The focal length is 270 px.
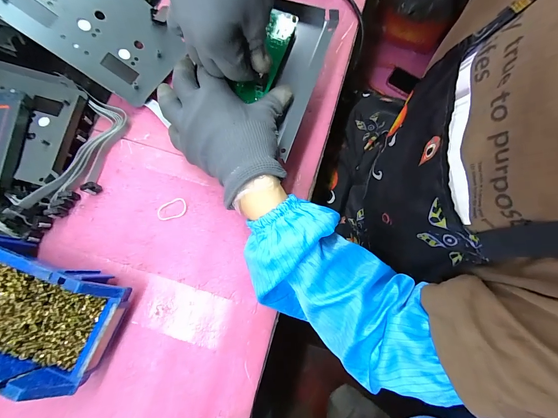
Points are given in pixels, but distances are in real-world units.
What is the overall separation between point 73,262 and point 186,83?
230 mm

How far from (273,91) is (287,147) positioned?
0.196 ft

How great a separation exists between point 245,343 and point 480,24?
0.373 meters

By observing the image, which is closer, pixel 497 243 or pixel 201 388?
pixel 497 243

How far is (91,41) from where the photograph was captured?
324 millimetres

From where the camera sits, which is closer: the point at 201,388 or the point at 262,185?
the point at 262,185

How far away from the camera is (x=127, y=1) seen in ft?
1.121

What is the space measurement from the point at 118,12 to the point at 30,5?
0.085 metres

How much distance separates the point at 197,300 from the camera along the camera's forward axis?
302 millimetres

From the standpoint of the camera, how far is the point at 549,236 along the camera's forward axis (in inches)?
6.38

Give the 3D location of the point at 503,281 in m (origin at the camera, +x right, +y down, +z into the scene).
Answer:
(0.152, 0.049, 0.186)

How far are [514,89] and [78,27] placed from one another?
42.7cm

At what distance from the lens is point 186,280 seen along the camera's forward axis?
12.10 inches

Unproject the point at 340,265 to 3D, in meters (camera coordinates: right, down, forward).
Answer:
(0.055, 0.051, 0.245)

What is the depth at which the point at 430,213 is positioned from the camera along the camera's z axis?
0.769ft

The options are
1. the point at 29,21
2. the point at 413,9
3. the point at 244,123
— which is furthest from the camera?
the point at 413,9

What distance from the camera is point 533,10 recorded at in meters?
0.176

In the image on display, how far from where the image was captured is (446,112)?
0.735 ft

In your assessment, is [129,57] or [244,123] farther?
[129,57]

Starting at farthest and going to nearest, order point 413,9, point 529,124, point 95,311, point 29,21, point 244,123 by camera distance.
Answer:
1. point 413,9
2. point 29,21
3. point 95,311
4. point 244,123
5. point 529,124

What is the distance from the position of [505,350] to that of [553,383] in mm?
23

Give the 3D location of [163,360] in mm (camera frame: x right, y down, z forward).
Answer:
(-122, 161, 286)

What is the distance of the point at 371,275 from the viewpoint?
243mm
